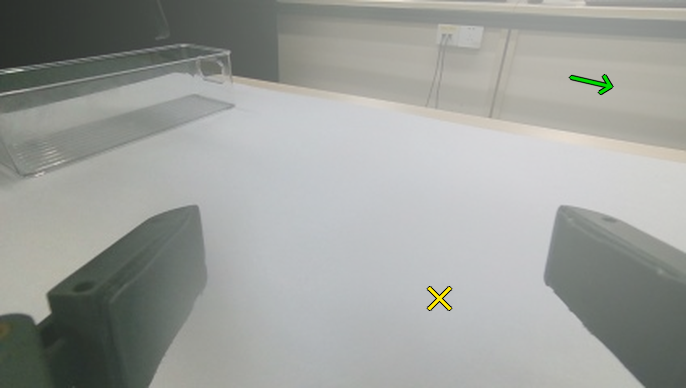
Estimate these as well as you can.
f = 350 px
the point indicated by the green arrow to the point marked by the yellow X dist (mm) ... 1460
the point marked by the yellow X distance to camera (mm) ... 199
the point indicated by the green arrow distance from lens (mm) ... 1252
